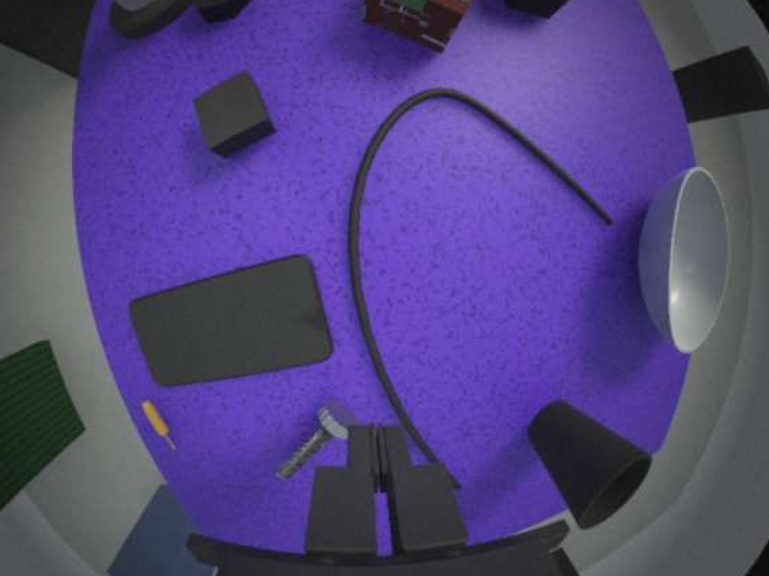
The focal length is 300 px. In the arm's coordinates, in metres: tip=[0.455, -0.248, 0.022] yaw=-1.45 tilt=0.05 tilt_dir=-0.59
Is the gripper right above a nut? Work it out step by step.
Nut: pixel (224, 4)
Spot straight below the gripper: (365, 368)
Offset right in the picture ≈ -0.097 m
Offset up in the picture ≈ 0.253 m
Picture right, in the arm's axes = (cos(yaw), sin(yaw)) = (cos(-1.45), sin(-1.45)) = (0.121, -0.993)
Picture up, in the arm's axes = (-sin(yaw), cos(yaw)) = (0.993, 0.121)
Move = offset right · picture right + offset up · picture up = -0.097 · (0.121, -0.993) + 0.253 · (0.993, 0.121) = (0.239, 0.127) m
New position = tip + move = (0.455, -0.248) + (0.239, 0.127) = (0.694, -0.121) m
Length of the move = √(0.239² + 0.127²) = 0.271 m
Lined up (within 0.02 m)? 0.271 ≥ 0.02, so no
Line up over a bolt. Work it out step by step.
Bolt: pixel (333, 421)
Spot straight below the gripper: (365, 368)
Offset right in the picture ≈ -0.020 m
Offset up in the picture ≈ -0.024 m
Picture right, in the arm's axes = (cos(yaw), sin(yaw)) = (cos(-1.45), sin(-1.45)) = (0.121, -0.993)
Picture up, in the arm's axes = (-sin(yaw), cos(yaw)) = (0.993, 0.121)
Move = offset right · picture right + offset up · picture up = -0.020 · (0.121, -0.993) + (-0.024) · (0.993, 0.121) = (-0.026, 0.017) m
New position = tip + move = (0.455, -0.248) + (-0.026, 0.017) = (0.429, -0.231) m
Length of the move = √((-0.026)² + 0.017²) = 0.031 m
Lined up to begin with (within 0.02 m)? 0.031 ≥ 0.02, so no
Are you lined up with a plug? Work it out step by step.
Plug: pixel (158, 421)
Spot straight below the gripper: (365, 368)
Offset right in the picture ≈ -0.165 m
Offset up in the picture ≈ -0.055 m
Picture right, in the arm's axes = (cos(yaw), sin(yaw)) = (cos(-1.45), sin(-1.45)) = (0.121, -0.993)
Picture up, in the arm's axes = (-sin(yaw), cos(yaw)) = (0.993, 0.121)
Move = offset right · picture right + offset up · picture up = -0.165 · (0.121, -0.993) + (-0.055) · (0.993, 0.121) = (-0.075, 0.157) m
New position = tip + move = (0.455, -0.248) + (-0.075, 0.157) = (0.380, -0.091) m
Length of the move = √((-0.075)² + 0.157²) = 0.174 m
Lined up (within 0.02 m)? 0.174 ≥ 0.02, so no
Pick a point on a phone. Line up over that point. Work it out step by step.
Phone: pixel (234, 324)
Spot straight below the gripper: (365, 368)
Offset right in the picture ≈ -0.083 m
Offset up in the picture ≈ 0.032 m
Picture right, in the arm's axes = (cos(yaw), sin(yaw)) = (cos(-1.45), sin(-1.45)) = (0.121, -0.993)
Picture up, in the arm's axes = (-sin(yaw), cos(yaw)) = (0.993, 0.121)
Move = offset right · picture right + offset up · picture up = -0.083 · (0.121, -0.993) + 0.032 · (0.993, 0.121) = (0.022, 0.086) m
New position = tip + move = (0.455, -0.248) + (0.022, 0.086) = (0.477, -0.162) m
Length of the move = √(0.022² + 0.086²) = 0.089 m
Lined up to begin with (within 0.02 m)? 0.089 ≥ 0.02, so no
